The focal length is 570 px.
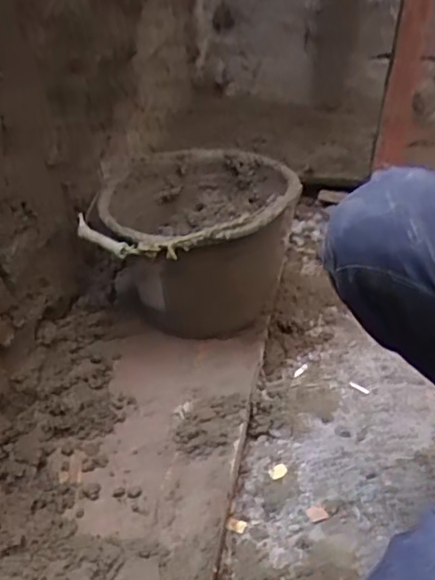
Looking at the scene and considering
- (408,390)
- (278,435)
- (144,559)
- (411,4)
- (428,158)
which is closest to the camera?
(144,559)

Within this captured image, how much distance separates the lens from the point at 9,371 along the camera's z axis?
2.282 ft

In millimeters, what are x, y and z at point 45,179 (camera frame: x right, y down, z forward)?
(-229, -147, 763)

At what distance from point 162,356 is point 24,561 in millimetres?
361

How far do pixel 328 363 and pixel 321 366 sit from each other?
0.048 ft

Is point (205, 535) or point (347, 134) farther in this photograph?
point (347, 134)

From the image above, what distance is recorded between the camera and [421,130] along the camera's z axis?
4.889 feet

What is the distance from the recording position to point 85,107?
2.905ft

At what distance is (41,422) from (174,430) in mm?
171

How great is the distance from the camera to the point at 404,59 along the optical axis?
45.17 inches

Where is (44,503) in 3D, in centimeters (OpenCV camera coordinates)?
(-18.6, 22.9, 60.6)

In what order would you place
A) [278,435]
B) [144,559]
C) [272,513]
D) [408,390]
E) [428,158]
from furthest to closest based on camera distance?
[428,158] → [408,390] → [278,435] → [272,513] → [144,559]

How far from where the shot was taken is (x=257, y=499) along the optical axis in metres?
0.677

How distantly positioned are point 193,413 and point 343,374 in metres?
0.253

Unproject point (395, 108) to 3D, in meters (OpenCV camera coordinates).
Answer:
(0.362, -0.368, 1.189)

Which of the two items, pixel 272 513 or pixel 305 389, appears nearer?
pixel 272 513

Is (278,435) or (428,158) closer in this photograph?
(278,435)

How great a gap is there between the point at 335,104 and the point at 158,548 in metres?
1.302

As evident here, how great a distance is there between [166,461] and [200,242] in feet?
0.872

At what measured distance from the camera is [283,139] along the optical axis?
1.439 m

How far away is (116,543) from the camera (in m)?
0.575

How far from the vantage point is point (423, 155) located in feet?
4.918

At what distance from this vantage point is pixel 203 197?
3.088 feet
